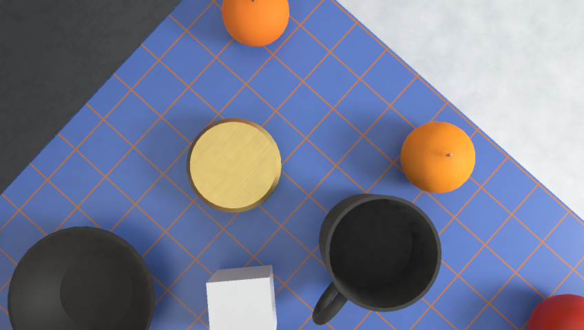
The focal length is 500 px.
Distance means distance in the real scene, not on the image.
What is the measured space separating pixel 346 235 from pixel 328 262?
0.281 feet

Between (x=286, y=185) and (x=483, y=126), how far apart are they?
2.866ft

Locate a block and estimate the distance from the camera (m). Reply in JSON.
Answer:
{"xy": [242, 299], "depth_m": 0.410}

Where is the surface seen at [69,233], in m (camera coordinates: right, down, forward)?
(-0.196, 0.061, 0.444)

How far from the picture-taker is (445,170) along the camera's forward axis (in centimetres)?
42.4

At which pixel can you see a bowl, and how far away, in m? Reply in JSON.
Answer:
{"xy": [81, 284], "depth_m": 0.471}

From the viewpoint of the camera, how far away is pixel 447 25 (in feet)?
4.002

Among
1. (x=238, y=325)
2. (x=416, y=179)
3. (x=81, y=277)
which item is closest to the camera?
(x=238, y=325)

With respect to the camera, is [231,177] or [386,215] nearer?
[231,177]

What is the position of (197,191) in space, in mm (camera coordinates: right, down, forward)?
(-84, 24, 446)

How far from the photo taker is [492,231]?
0.480 m

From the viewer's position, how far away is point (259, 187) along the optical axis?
1.460 ft

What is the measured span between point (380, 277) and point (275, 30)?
24.7 cm

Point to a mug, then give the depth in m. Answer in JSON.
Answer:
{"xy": [377, 255], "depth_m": 0.474}

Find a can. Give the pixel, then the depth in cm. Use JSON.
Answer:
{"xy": [233, 165], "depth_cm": 44.6}

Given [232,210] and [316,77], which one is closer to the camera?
[232,210]

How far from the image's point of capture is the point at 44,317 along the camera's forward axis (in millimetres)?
459

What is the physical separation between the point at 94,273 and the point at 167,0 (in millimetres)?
721

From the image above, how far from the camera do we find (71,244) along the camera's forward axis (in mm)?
459

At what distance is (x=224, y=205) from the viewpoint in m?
0.444

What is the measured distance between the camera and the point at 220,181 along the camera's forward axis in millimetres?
445
